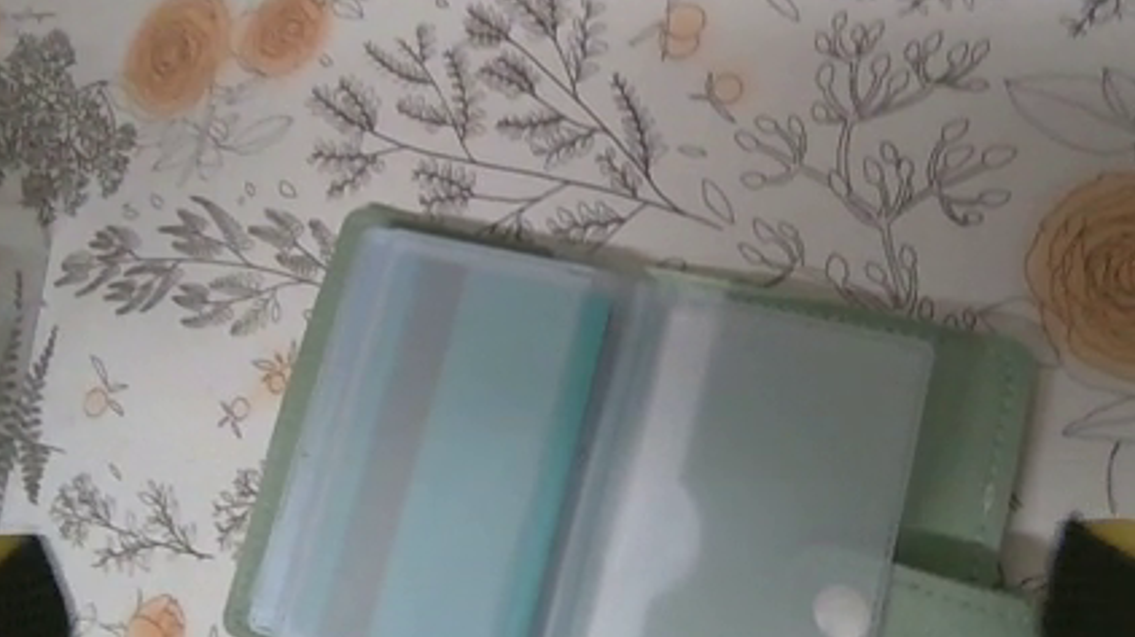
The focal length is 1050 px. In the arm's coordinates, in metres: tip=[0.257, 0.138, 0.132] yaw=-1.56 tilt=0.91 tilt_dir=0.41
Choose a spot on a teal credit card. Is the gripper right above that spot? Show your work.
Teal credit card: at (474, 474)
Where the gripper would land: (833, 578)
Gap right in the image ~ -0.072 m
Gap up in the image ~ 0.023 m
Image right, in the arm's axes = (cos(yaw), sin(yaw)) = (cos(-1.56), sin(-1.56)) = (0.011, -1.000)
Image up, in the arm's axes = (-sin(yaw), cos(yaw)) = (1.000, 0.011)
Move = gap right * image right + gap up * image up = -0.072 * (0.011, -1.000) + 0.023 * (1.000, 0.011) = (0.022, 0.072) m
Goal = tip + move = (0.257, 0.138) + (0.022, 0.072) = (0.279, 0.210) m
Distance to move = sqrt(0.022**2 + 0.072**2) = 0.075 m
Lined up (within 0.02 m)? 0.075 >= 0.02, so no
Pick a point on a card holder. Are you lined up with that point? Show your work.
Card holder: at (619, 503)
Where the gripper would land: (833, 578)
Gap right in the image ~ -0.041 m
Gap up in the image ~ 0.015 m
Image right, in the arm's axes = (cos(yaw), sin(yaw)) = (cos(-1.56), sin(-1.56)) = (0.011, -1.000)
Image up, in the arm's axes = (-sin(yaw), cos(yaw)) = (1.000, 0.011)
Move = gap right * image right + gap up * image up = -0.041 * (0.011, -1.000) + 0.015 * (1.000, 0.011) = (0.015, 0.041) m
Goal = tip + move = (0.257, 0.138) + (0.015, 0.041) = (0.272, 0.179) m
Distance to move = sqrt(0.015**2 + 0.041**2) = 0.044 m
Lined up (within 0.02 m)? 0.044 >= 0.02, so no
